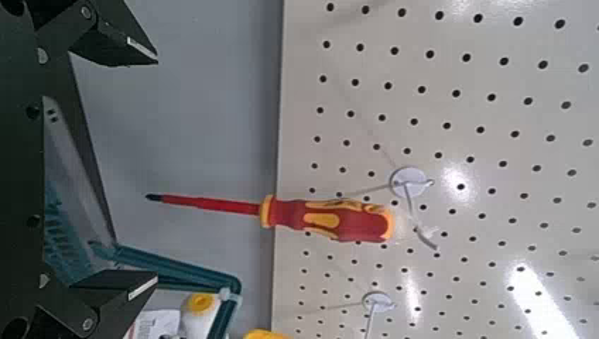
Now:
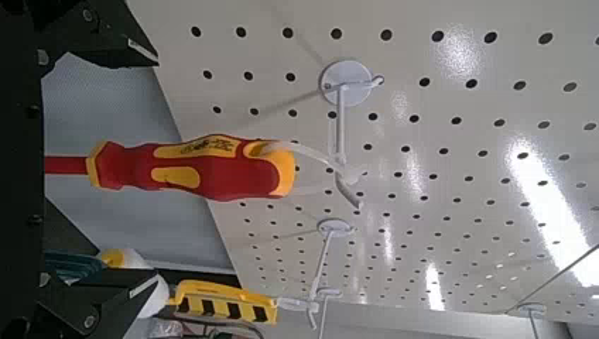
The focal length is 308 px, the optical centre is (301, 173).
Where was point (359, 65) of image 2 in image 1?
[419, 171]
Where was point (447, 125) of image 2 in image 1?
[475, 218]
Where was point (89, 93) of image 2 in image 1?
[210, 169]
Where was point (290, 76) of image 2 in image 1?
[371, 173]
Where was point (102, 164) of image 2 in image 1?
[272, 209]
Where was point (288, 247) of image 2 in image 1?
[331, 321]
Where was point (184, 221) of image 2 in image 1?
hidden
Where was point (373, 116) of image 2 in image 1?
[423, 207]
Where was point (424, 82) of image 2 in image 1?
[460, 187]
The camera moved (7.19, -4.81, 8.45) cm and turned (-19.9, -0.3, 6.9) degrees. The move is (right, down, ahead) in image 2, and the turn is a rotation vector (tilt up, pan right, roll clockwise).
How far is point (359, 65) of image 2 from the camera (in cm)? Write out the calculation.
Same point in image 1: (419, 171)
Lens distortion: small
With the camera's turn undone = (419, 171) rotated by (19.9, 0.3, -6.9) degrees = (422, 43)
Parallax in x = 422 - 359 = 63 px
Pixels from centre = 422 - 301 = 121 px
Depth = (focal length * move right - pixels from centre * move ahead) / parallax = (308 * 7.19 - 121 * 8.45) / 63 = (2214.52 - 1022.45) / 63 = 1192.07 / 63 = 18.9 cm
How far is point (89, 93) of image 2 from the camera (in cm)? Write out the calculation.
Same point in image 1: (210, 169)
Lens distortion: small
With the camera's turn undone = (210, 169) rotated by (19.9, 0.3, -6.9) degrees = (200, 69)
Parallax in x = 200 - 89 = 111 px
Pixels from centre = 200 - 301 = -101 px
Depth = (focal length * move right - pixels from centre * move ahead) / parallax = (308 * 7.19 - (-101) * 8.45) / 111 = (2214.52 - (-853.45)) / 111 = 3067.97 / 111 = 27.6 cm
